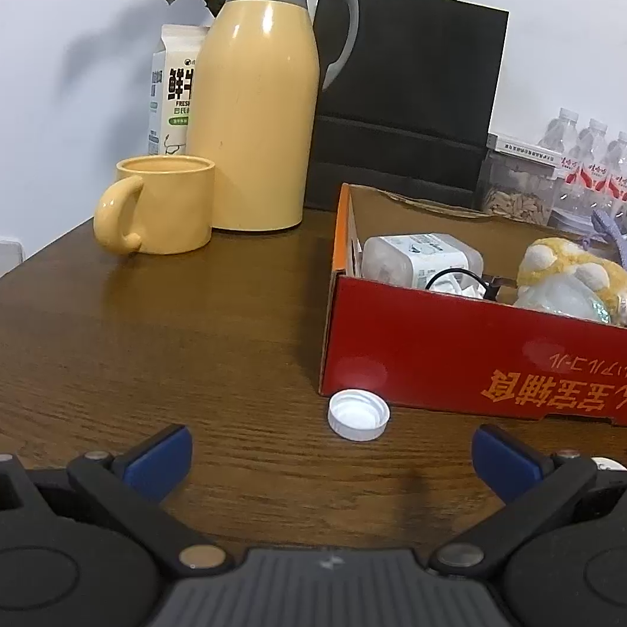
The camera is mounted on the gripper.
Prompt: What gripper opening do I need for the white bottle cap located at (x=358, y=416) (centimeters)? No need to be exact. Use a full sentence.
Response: The estimated width of the white bottle cap located at (x=358, y=416) is 3 cm.

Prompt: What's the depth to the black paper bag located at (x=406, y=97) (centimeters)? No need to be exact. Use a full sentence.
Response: In this image, the depth of the black paper bag located at (x=406, y=97) is roughly 52 cm.

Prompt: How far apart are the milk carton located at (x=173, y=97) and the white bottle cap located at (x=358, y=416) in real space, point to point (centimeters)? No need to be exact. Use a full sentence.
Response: The white bottle cap located at (x=358, y=416) lies at a distance from the milk carton located at (x=173, y=97) of about 45 cm.

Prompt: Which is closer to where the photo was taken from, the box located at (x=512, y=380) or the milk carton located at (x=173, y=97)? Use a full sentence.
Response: When the box located at (x=512, y=380) and the milk carton located at (x=173, y=97) are compared by distance to the camera, the closer is the box.

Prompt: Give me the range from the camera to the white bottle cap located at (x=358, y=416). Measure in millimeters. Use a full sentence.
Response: The white bottle cap located at (x=358, y=416) is at a depth of 208 mm.

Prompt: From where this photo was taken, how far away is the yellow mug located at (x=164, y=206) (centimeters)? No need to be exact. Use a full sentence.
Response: Relative to the camera, the yellow mug located at (x=164, y=206) sits at a depth of 35 cm.

